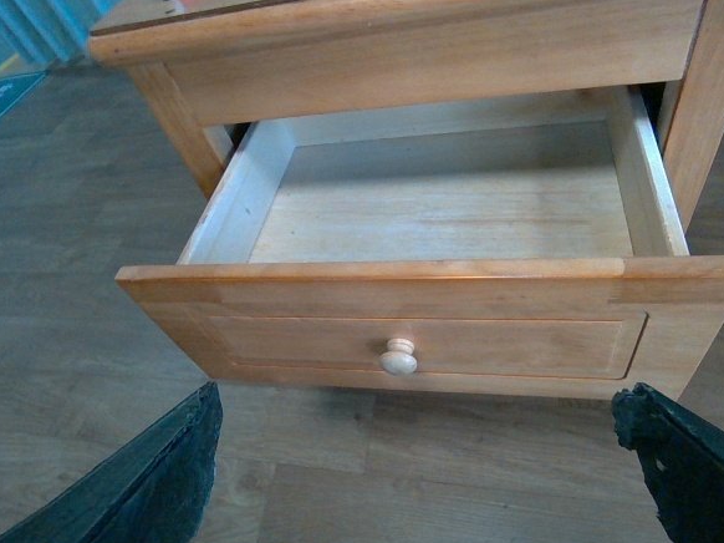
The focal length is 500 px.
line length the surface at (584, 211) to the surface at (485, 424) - 0.320 metres.
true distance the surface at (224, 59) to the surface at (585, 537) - 0.577 metres.
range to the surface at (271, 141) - 0.526 metres.
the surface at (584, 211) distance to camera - 0.416 metres.
